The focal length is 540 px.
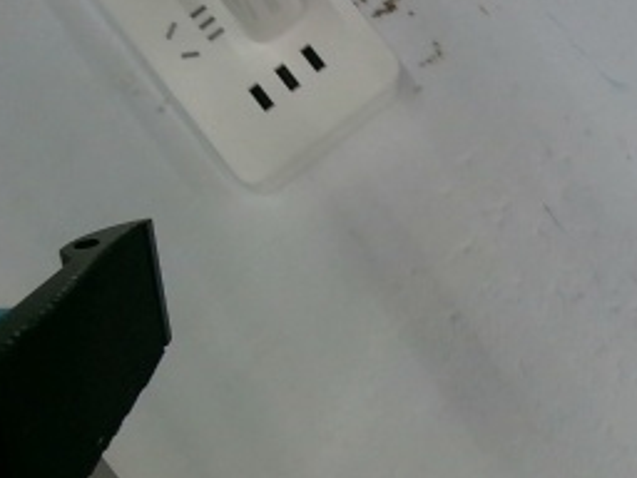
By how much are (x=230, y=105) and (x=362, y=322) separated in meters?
0.114

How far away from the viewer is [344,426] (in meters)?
0.252

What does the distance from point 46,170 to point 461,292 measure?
8.09 inches

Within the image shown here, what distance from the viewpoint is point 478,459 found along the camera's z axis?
246mm

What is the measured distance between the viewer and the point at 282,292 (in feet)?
0.844

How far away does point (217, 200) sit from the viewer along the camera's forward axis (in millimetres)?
262

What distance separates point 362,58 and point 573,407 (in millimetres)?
187

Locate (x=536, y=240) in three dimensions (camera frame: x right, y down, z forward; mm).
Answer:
(104, 1, 250)

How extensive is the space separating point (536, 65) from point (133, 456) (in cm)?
26.6

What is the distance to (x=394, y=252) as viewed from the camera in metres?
0.254

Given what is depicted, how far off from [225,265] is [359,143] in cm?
8.6

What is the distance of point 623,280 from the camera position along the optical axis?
0.246 m

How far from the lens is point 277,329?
0.256 meters

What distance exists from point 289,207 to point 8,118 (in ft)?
0.464

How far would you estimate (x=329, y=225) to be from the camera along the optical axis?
257 mm

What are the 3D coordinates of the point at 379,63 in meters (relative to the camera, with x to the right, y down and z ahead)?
(0.027, -0.076, 0.232)

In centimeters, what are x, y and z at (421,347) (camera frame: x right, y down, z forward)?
(4.9, 5.1, 25.1)

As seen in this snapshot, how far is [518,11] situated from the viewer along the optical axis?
0.842 feet
